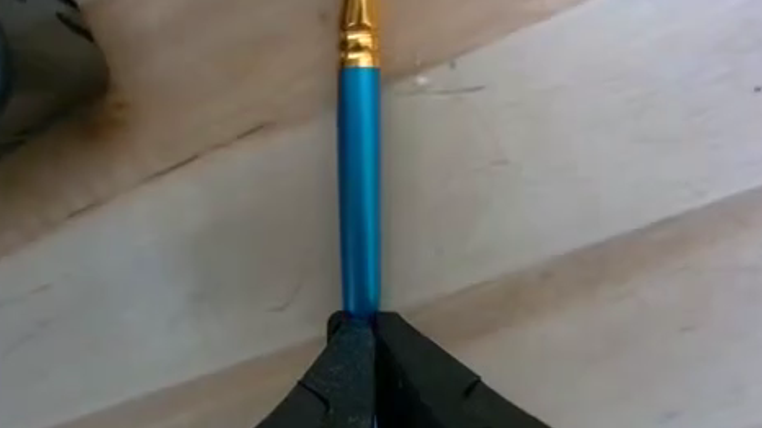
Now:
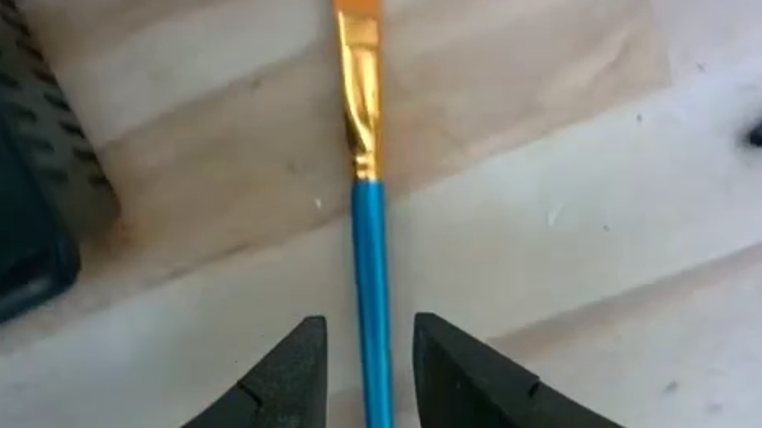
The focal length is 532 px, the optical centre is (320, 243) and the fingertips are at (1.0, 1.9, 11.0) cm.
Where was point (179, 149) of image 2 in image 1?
[183, 0]
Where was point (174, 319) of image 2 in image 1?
[169, 223]
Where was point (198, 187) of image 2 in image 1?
[206, 50]
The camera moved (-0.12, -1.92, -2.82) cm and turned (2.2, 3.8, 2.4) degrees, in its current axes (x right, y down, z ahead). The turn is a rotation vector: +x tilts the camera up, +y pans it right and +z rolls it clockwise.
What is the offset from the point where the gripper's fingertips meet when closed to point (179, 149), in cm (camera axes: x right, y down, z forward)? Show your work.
Match in image 1: (183, 0)
Lens distortion: small
With the camera's turn undone = (183, 0) rotated by (-2.2, -3.8, -2.4) degrees = (138, 26)
Shift in y = 26 - 149 = -123 px
Pixels from centre = 26 - 243 = -217 px
Depth = (focal length * move down - pixels from centre * move ahead) / shift = (532 * (-1.92) - (-217) * (-2.82)) / (-123) = (-1021.44 - 611.94) / (-123) = -1633.38 / (-123) = 13.3 cm
Right of the camera = (x - centre x) * depth / focal length = (179 - 320) * 13.3 / 532 = -3.5 cm
Down from the camera = (y - centre y) * depth / focal length = (149 - 243) * 13.3 / 532 = -2.4 cm
From the fingertips = (right, down, depth) - fingertips = (-3.5, -2.4, 13.3) - (1.0, 1.9, 11.0) = (-4.5, -4.3, 2.3) cm
If I closed now, would that point be between the fingertips? no
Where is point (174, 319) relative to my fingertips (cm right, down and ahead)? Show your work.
Match in image 1: (169, 223)
Lens distortion: small
With the camera's turn undone = (169, 223) rotated by (-2.2, -3.8, -2.4) degrees = (130, 250)
Shift in y = 250 - 319 = -69 px
Pixels from centre = 250 - 243 = 7 px
Depth = (focal length * move down - pixels from centre * move ahead) / shift = (532 * (-1.92) - 7 * (-2.82)) / (-69) = (-1021.44 - (-19.74)) / (-69) = -1001.7 / (-69) = 14.5 cm
Right of the camera = (x - centre x) * depth / focal length = (174 - 320) * 14.5 / 532 = -4.0 cm
Down from the camera = (y - centre y) * depth / focal length = (319 - 243) * 14.5 / 532 = 2.1 cm
From the fingertips = (right, down, depth) - fingertips = (-4.0, 2.1, 14.5) - (1.0, 1.9, 11.0) = (-5.0, 0.2, 3.5) cm
If I closed now, would that point be between the fingertips? no
